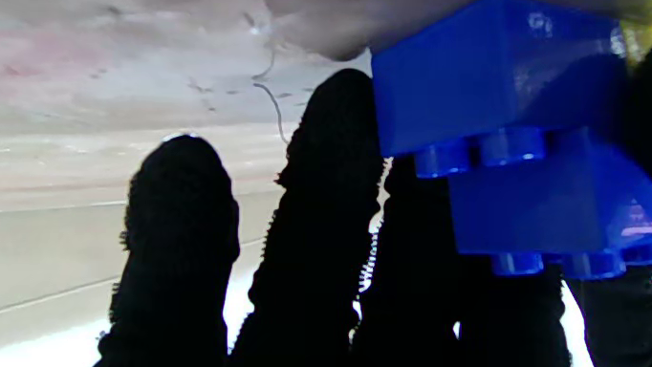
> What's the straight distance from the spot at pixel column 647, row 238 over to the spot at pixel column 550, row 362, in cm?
Roughly 3.8 cm.
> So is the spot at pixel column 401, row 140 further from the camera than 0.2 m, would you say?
No
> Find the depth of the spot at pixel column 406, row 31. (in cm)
About 8.2 cm.
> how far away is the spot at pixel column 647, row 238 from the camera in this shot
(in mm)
The camera is 78 mm from the spot at pixel column 647, row 238.
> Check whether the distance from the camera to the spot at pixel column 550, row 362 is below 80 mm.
No
